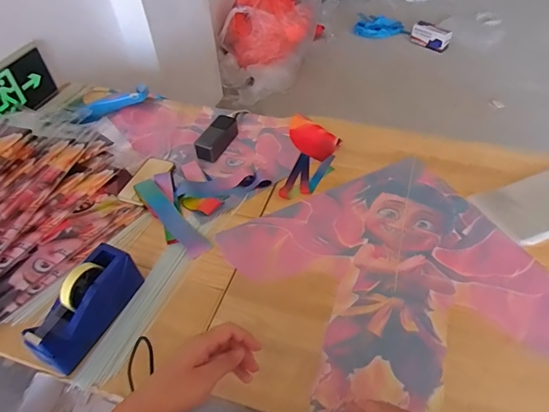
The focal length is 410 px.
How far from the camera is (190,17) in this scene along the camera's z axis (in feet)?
5.12

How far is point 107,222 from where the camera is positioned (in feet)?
2.85

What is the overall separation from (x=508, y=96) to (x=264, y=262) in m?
1.72

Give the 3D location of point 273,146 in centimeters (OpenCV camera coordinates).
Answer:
(-0.2, -15.1, 103.2)

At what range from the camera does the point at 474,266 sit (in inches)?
30.69

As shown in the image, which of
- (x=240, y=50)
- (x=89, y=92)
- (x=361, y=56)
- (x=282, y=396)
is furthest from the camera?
(x=361, y=56)

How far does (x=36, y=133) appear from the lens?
3.042ft

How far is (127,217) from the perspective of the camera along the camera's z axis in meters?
0.89

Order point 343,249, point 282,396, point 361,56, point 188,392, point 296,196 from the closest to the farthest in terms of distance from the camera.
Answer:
point 188,392, point 282,396, point 343,249, point 296,196, point 361,56

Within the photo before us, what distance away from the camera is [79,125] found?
1.03 metres

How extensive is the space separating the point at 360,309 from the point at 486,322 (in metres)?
0.21

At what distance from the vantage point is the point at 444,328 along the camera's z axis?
702 mm

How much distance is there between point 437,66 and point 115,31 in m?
1.59

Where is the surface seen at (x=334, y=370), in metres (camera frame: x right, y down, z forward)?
(0.097, 0.267, 0.664)

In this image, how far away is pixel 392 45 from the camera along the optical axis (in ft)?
7.58

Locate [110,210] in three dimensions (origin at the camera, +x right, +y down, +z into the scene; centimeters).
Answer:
(-35.6, 1.0, 88.8)

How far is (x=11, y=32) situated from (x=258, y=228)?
79.1 cm

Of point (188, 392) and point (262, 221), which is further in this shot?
point (262, 221)

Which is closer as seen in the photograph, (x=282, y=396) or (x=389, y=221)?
(x=282, y=396)

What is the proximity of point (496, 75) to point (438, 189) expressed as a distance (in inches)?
57.99

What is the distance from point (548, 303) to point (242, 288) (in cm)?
54.4

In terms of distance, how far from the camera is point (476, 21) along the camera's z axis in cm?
238.3

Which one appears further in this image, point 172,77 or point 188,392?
point 172,77
